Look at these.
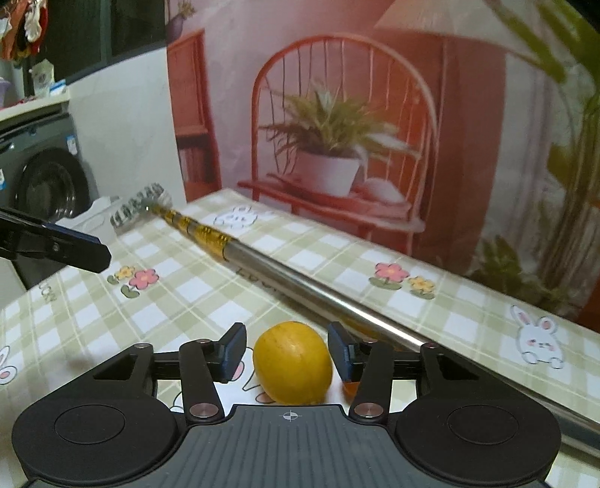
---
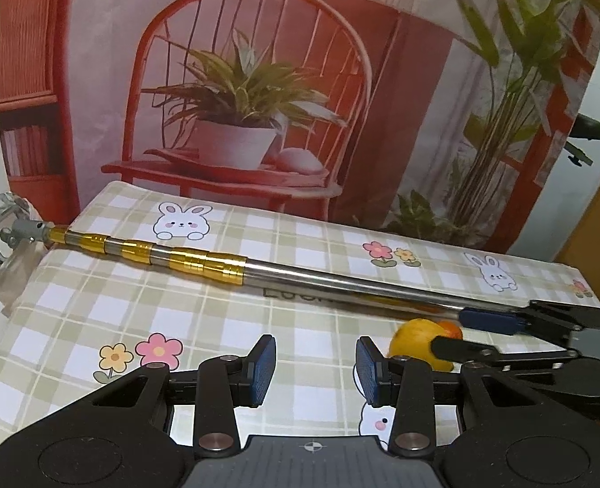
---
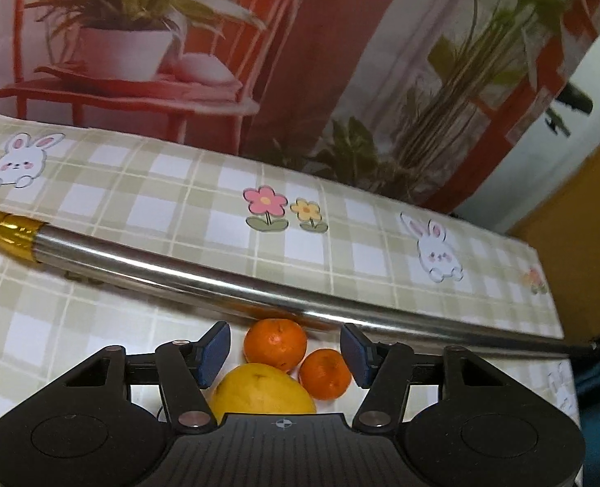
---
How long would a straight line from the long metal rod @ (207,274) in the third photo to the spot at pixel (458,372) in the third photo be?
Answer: 6.1 inches
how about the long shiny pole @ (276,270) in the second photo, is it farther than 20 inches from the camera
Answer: No
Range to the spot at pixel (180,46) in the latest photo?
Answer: 13.0 inches
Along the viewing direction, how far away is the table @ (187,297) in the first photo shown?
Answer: 11.6 inches
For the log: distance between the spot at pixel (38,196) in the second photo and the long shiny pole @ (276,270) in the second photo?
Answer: 23.3 inches
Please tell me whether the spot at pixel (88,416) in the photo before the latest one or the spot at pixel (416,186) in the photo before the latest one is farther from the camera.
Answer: The spot at pixel (416,186) in the photo before the latest one
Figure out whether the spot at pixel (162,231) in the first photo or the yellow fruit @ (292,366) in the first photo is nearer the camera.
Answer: The yellow fruit @ (292,366) in the first photo
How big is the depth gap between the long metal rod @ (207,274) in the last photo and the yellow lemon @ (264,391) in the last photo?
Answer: 2.0 inches
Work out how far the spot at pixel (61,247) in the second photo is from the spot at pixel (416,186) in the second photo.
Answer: 24.7 inches
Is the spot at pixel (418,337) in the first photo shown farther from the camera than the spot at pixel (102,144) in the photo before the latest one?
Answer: No
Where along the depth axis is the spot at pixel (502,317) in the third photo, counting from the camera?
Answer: 12.4 inches
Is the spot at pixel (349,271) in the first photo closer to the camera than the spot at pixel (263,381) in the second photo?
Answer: No
